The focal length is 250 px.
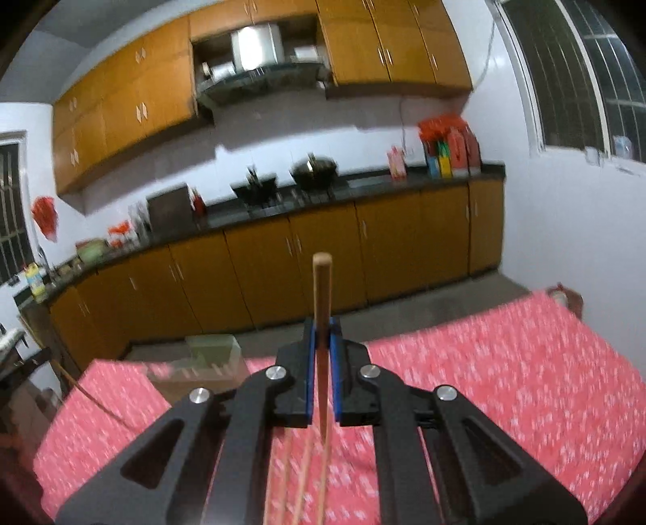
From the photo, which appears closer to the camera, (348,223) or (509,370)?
(509,370)

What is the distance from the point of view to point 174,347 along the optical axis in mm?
1508

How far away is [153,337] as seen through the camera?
151.8cm

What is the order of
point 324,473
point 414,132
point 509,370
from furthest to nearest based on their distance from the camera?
point 414,132, point 509,370, point 324,473

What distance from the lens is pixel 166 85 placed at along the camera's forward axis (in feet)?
3.60

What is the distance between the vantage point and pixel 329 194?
4.815ft

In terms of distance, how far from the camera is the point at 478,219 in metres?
1.47

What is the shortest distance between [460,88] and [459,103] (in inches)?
9.66

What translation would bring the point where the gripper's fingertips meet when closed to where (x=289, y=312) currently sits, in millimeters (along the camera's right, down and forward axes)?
(-209, 274, 1423)

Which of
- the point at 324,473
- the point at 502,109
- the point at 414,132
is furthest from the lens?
the point at 414,132

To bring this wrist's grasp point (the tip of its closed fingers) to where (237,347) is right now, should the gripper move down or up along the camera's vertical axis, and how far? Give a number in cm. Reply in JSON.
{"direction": "down", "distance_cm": 6.5}

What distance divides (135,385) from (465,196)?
1846 mm

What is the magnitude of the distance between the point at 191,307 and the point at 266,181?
948 mm

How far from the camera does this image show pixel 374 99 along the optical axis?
1.64 m

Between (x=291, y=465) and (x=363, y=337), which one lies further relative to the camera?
(x=363, y=337)

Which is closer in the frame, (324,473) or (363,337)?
(324,473)

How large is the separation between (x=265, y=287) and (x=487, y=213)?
1.61 meters

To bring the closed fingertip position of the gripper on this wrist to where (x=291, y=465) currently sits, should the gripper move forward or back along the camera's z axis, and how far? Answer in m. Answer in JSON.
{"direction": "forward", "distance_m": 0.111}

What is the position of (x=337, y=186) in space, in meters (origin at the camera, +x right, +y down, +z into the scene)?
(0.109, -0.546, 1.700)

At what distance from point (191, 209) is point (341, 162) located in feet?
4.05

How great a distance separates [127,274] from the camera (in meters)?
1.32

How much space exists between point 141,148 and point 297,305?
5.648 ft

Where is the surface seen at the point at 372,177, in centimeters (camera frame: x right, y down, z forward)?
(40.1, -67.7, 184.6)

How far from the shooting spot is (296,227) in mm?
1367

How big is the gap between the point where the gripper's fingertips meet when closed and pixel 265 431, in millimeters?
77

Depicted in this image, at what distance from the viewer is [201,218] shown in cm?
166.7

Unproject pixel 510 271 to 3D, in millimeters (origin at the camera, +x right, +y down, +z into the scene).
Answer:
(1480, 64, 1541)
